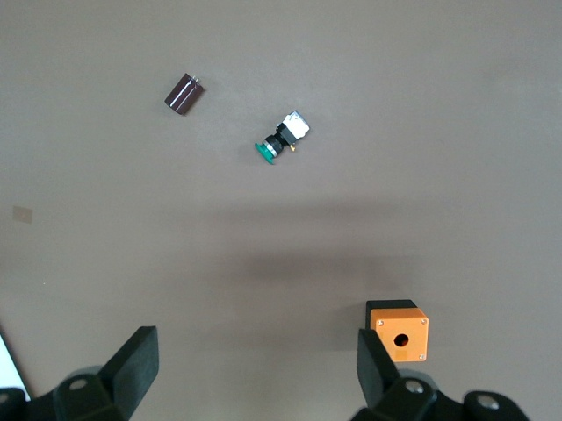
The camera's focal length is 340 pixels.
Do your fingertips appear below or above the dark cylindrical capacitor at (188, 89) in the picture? below
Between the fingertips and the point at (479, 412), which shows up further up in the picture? the fingertips
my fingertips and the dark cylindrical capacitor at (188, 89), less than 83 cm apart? yes
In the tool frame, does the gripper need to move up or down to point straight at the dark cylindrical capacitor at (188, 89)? up
